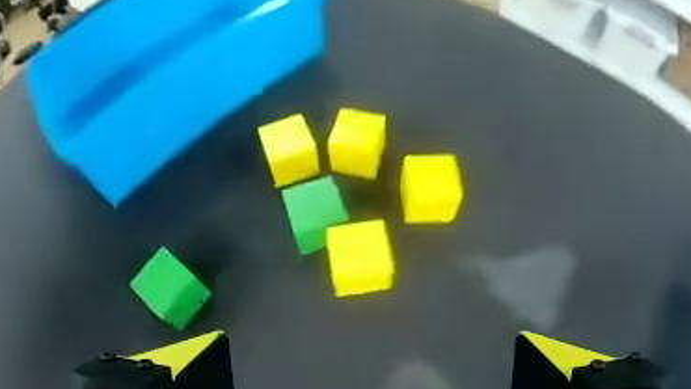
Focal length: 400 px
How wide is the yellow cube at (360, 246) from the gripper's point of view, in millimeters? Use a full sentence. The width of the yellow cube at (360, 246) is 30 millimeters.
